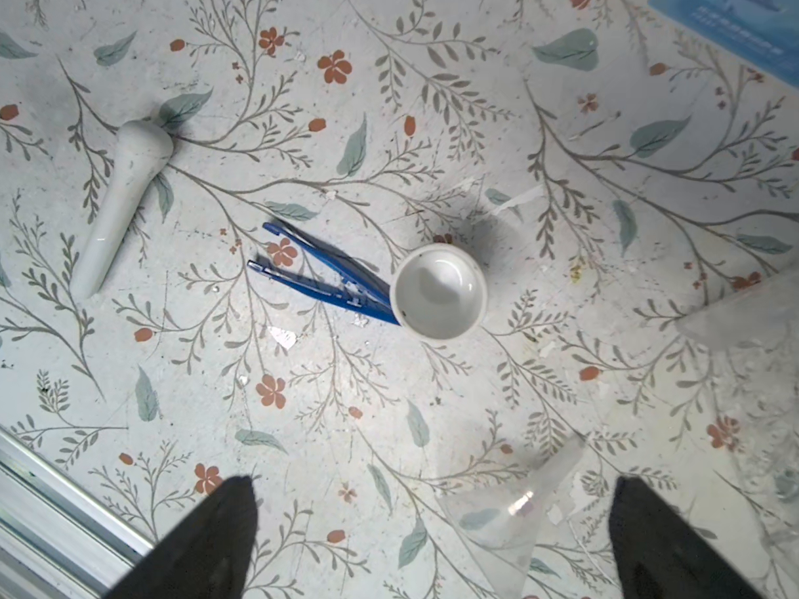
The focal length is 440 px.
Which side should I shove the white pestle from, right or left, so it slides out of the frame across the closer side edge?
right
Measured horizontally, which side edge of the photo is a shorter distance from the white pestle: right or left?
left
